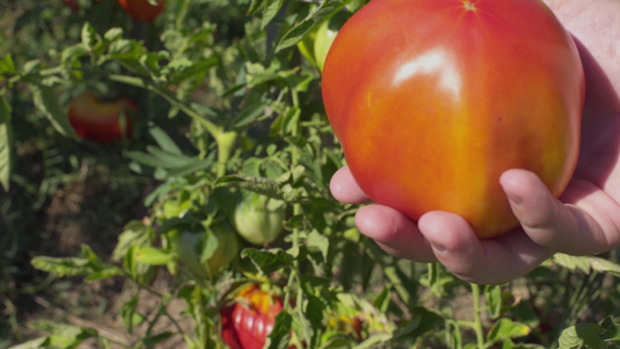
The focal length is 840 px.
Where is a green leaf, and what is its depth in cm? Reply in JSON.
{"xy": [252, 185], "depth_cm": 75.3}
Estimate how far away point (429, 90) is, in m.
0.64
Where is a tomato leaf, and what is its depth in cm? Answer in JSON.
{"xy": [51, 108], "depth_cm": 93.4}
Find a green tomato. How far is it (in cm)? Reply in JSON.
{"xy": [197, 245], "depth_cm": 88.1}
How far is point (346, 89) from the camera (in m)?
0.69
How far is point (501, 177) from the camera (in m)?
0.62
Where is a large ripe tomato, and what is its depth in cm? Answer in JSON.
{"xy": [250, 318], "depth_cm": 96.9}
